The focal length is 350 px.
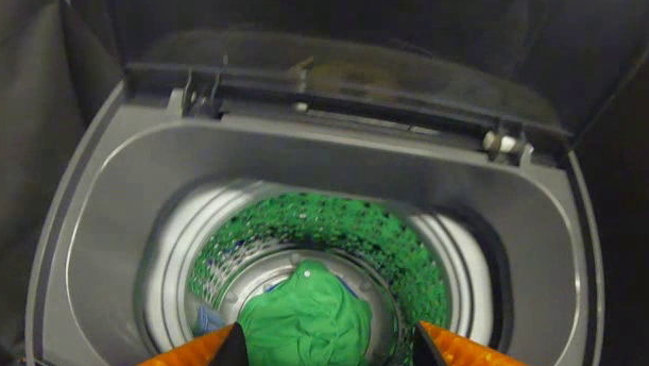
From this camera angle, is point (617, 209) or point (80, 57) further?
point (80, 57)

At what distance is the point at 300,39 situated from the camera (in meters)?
0.241

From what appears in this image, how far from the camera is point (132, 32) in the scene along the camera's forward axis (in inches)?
8.85

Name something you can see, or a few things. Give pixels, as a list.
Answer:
- washing machine drum (432, 277)
- green shirt (305, 328)

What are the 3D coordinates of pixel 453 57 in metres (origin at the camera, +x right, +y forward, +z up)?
(0.098, 0.241, 0.112)

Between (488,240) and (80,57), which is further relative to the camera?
(80,57)

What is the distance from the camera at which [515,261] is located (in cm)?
24.8

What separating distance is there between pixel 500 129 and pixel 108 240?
30.9 centimetres

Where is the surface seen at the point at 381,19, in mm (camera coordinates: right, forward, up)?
(40, 220, 133)

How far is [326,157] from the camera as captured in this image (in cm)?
25.5

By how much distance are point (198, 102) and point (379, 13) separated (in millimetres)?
154

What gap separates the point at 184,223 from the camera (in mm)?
258

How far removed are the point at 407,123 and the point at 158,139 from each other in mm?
190

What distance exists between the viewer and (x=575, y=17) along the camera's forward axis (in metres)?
0.178

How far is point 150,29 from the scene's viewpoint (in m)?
0.226

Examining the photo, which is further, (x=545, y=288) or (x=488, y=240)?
(x=488, y=240)

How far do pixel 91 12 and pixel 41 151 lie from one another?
0.982 ft

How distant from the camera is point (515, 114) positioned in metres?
0.262
